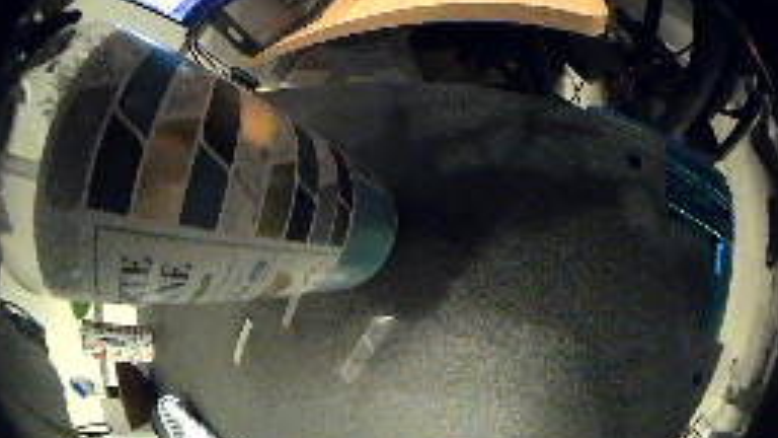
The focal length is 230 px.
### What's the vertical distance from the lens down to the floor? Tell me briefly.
The camera is 11.8 cm above the floor.

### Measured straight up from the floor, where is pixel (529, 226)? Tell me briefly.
Measured up from the floor, pixel (529, 226) is at 0.0 cm.

